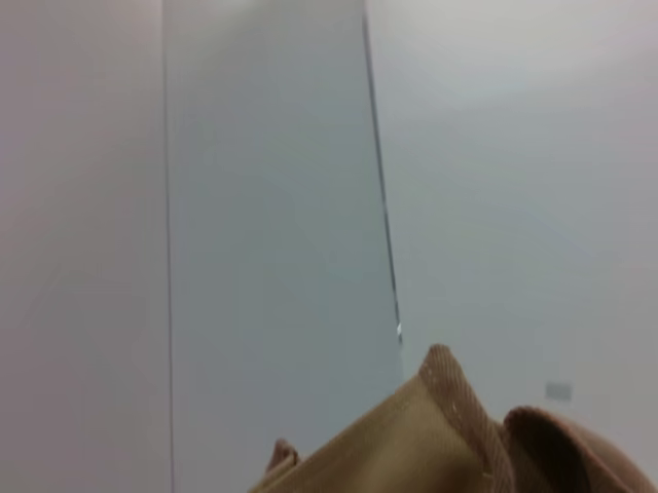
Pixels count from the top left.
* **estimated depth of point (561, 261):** 0.85 meters
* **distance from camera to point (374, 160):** 1.03 meters
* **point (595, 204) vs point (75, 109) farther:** Point (595, 204)
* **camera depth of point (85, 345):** 0.52 meters
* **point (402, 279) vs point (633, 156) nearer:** Point (633, 156)
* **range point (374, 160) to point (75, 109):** 0.56 meters
